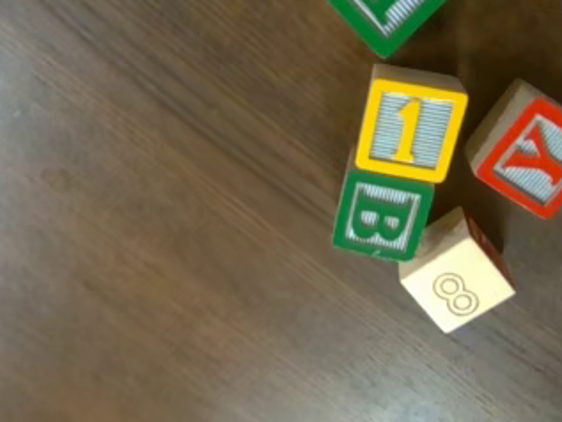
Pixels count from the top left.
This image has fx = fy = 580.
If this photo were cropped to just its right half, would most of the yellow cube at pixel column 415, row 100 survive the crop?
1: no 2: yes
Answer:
2
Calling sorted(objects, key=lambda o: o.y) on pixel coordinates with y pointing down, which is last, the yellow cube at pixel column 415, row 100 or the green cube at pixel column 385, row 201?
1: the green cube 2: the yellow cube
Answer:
1
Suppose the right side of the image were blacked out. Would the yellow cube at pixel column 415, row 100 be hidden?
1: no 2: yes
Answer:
2
